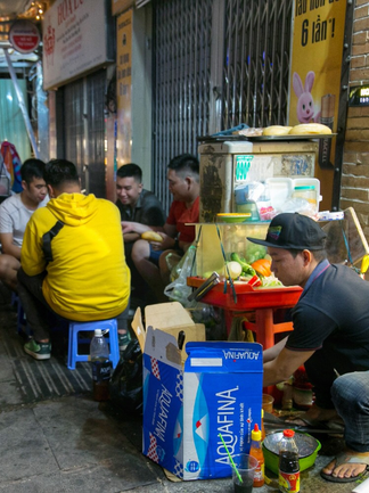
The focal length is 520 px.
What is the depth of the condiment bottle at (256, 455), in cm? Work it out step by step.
Endpoints: (254, 424), (260, 487)
Physical size ≈ 31.3 cm
Size in pixels = √((260 − 254)² + (487 − 424)²) = 63 px
Depth = focal length × physical size / size in pixels = 520 × 31.3 / 63 = 258.3 cm
